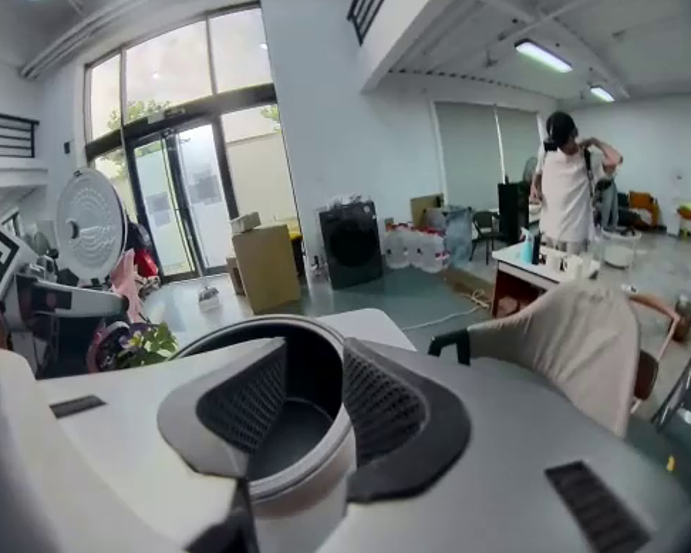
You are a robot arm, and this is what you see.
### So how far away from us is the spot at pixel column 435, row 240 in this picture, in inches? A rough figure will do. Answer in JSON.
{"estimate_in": 94}

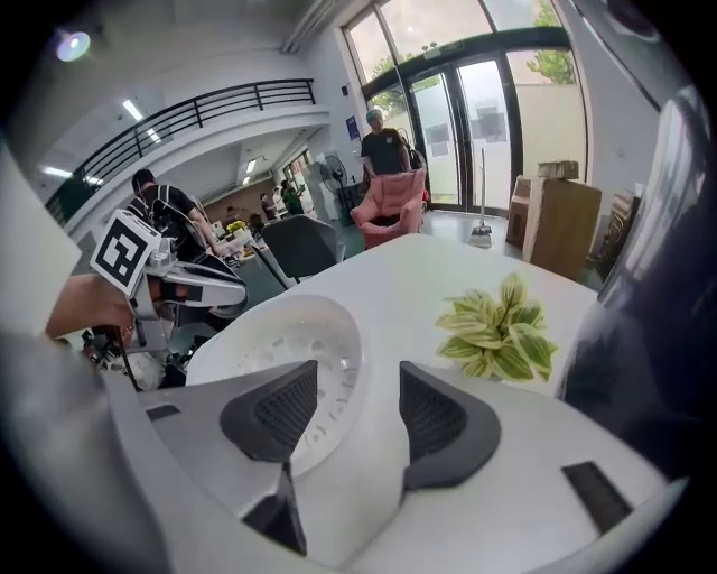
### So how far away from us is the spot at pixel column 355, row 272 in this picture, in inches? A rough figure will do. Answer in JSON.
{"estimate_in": 13}

